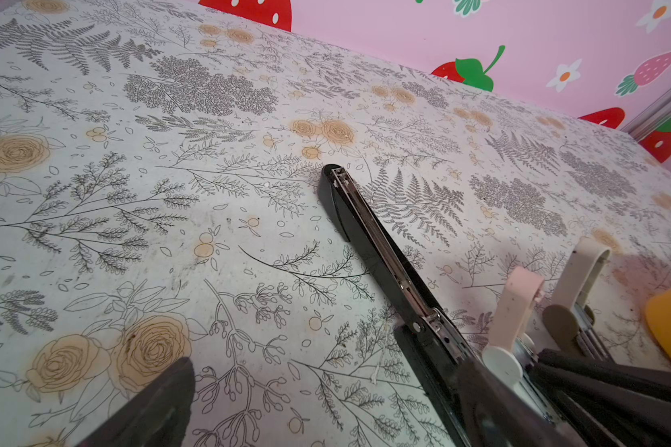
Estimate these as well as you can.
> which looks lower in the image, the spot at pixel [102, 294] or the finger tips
In the image, the finger tips appear lower than the spot at pixel [102, 294].
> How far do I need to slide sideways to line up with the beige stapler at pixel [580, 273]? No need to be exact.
Should be 20 centimeters right.
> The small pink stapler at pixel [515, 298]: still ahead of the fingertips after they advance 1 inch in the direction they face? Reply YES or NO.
YES.
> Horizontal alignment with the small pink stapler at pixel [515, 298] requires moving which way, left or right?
Right, I think.
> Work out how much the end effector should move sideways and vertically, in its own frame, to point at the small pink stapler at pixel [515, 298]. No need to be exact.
It's 12 centimeters right and 3 centimeters down.
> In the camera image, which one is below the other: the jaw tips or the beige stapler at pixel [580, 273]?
The jaw tips appear below the beige stapler at pixel [580, 273] in the camera image.
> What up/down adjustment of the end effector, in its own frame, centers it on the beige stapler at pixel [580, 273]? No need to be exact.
Move 5 centimeters down.
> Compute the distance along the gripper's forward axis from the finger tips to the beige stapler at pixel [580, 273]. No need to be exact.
About 11 centimeters.
